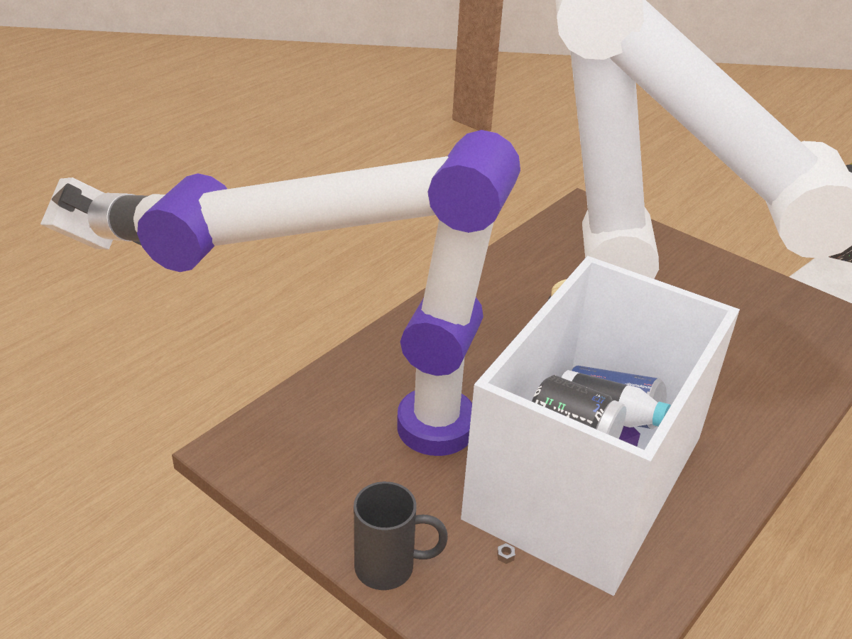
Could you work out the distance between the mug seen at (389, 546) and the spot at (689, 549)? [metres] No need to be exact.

roughly 0.4 m

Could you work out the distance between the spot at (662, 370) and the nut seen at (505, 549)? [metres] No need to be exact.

roughly 0.3 m

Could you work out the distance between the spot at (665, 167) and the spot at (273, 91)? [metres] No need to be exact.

roughly 1.6 m

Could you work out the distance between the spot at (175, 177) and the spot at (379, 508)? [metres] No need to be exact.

roughly 2.4 m

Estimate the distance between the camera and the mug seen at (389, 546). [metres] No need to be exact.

About 1.0 m.

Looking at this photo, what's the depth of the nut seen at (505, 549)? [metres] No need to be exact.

The nut seen at (505, 549) sits about 1.1 m away.

